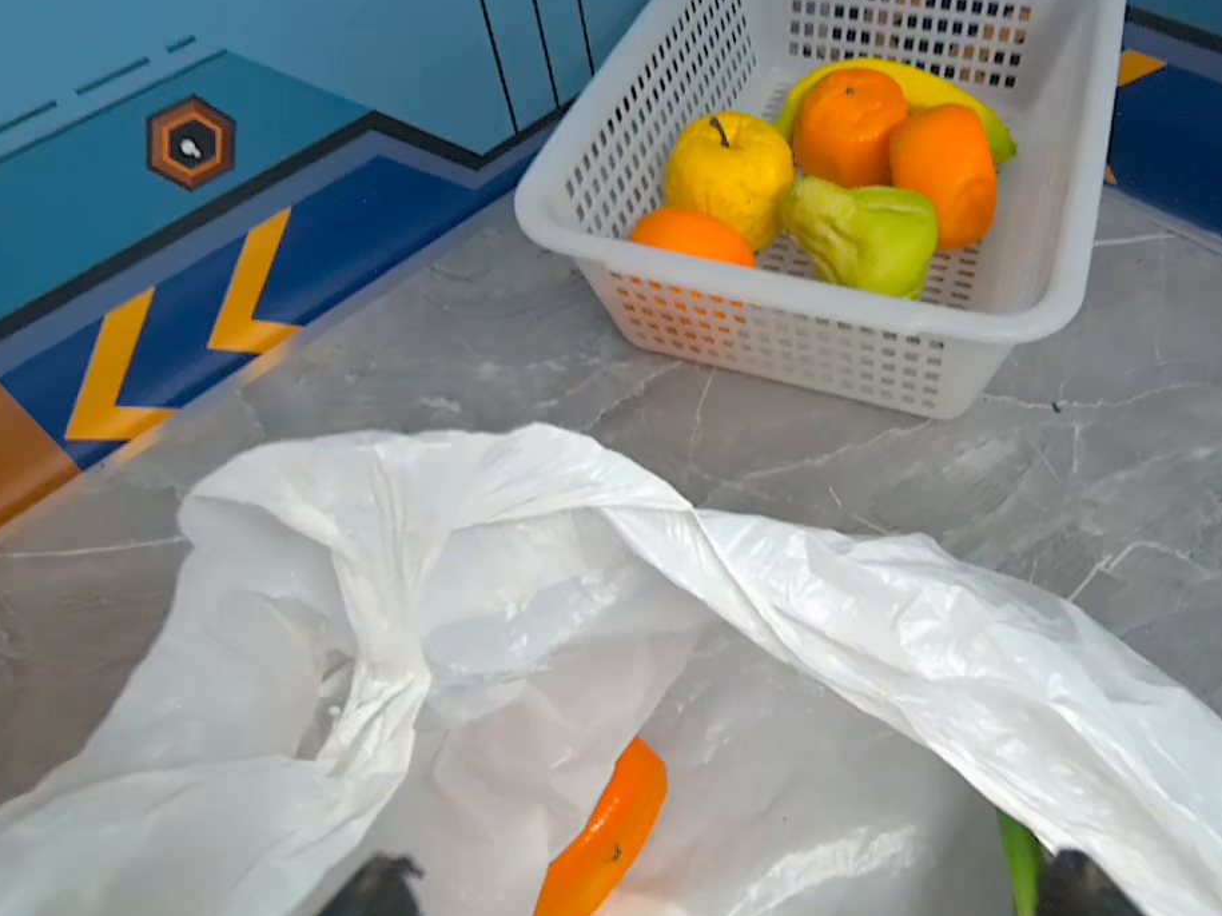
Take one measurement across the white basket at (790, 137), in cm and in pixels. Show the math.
Actual size ≈ 26.8 cm
Edge pixels: (575, 100), (1099, 191)
Size in the image = √((1099 − 575)² + (191 − 100)²) = 532 px
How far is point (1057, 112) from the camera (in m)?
0.538
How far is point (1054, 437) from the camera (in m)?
0.458
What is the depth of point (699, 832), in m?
0.350
